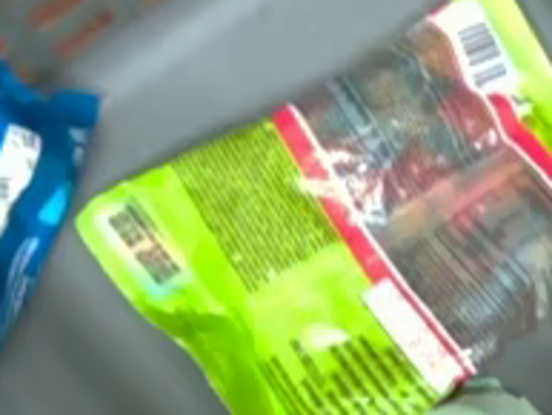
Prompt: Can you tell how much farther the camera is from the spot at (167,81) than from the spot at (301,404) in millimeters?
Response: 64 mm

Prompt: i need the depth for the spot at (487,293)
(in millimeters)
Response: 324 mm

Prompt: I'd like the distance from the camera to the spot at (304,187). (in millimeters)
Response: 331 mm

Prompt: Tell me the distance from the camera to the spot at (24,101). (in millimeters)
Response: 348 mm

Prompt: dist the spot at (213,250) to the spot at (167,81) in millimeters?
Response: 83 mm

